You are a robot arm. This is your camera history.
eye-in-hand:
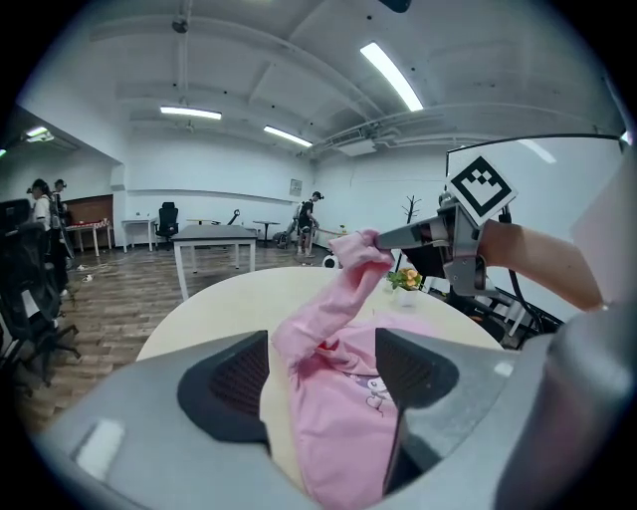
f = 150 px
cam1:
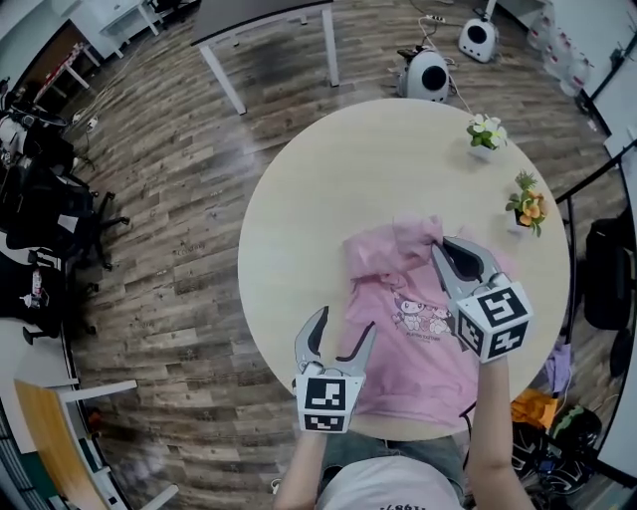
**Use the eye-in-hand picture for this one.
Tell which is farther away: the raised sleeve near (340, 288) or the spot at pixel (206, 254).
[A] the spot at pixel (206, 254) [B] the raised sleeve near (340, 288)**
[A]

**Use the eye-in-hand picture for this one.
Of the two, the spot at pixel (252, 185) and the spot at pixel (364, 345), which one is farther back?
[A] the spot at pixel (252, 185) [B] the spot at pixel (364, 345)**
[A]

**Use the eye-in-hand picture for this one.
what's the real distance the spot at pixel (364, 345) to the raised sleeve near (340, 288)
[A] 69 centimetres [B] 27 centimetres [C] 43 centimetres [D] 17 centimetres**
[D]

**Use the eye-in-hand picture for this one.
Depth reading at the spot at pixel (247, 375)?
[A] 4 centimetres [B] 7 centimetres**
[B]

